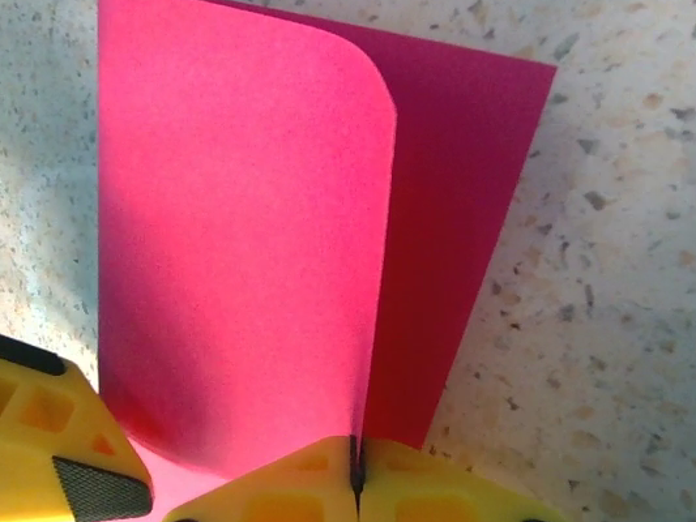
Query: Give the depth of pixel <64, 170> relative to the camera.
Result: 16.6cm
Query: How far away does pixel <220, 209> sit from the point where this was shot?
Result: 10.3cm
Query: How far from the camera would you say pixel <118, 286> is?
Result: 13.1cm
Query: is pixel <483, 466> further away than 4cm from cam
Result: Yes
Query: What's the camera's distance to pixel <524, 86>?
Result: 7.1cm
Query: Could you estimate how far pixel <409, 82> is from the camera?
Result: 7.6cm
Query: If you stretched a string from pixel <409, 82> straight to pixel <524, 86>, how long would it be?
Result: 1.6cm
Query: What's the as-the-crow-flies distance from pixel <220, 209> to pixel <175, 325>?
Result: 3.5cm
